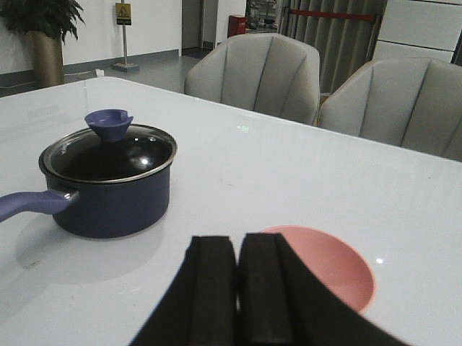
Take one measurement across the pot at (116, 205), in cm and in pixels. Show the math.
Real size ≈ 16.5 cm
Edge pixels: (78, 235), (100, 110)
Size in the image = √((100 − 78)² + (235 − 110)²) = 127 px
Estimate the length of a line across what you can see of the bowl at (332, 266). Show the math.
Real size ≈ 11.5 cm
Edge pixels: (291, 225), (373, 297)
Size in the image = √((373 − 291)² + (297 − 225)²) = 109 px
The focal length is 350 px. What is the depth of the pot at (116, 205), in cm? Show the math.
Depth = focal length × real size ÷ size in the image = 350 × 16.5 ÷ 127 = 45.5 cm
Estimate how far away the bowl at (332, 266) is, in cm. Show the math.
Depth = focal length × real size ÷ size in the image = 350 × 11.5 ÷ 109 = 36.9 cm
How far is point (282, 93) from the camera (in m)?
1.200
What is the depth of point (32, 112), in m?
0.837
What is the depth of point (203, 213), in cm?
52.7
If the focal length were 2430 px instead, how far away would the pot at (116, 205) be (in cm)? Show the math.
Depth = focal length × real size ÷ size in the image = 2430 × 16.5 ÷ 127 = 315.7 cm
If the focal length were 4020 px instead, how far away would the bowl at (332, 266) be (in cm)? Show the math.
Depth = focal length × real size ÷ size in the image = 4020 × 11.5 ÷ 109 = 424.1 cm
